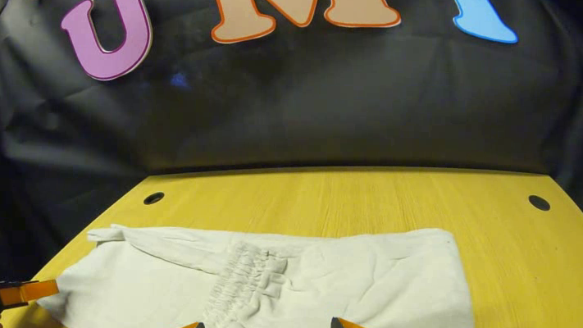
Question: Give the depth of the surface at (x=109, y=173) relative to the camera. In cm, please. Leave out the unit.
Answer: 63

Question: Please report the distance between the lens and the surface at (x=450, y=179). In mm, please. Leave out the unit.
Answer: 502

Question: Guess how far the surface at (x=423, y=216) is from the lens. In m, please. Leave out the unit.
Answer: 0.40

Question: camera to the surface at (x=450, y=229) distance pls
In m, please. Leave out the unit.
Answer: 0.35

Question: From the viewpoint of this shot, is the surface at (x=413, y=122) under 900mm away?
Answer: Yes.

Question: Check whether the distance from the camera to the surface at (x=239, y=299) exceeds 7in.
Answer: Yes.

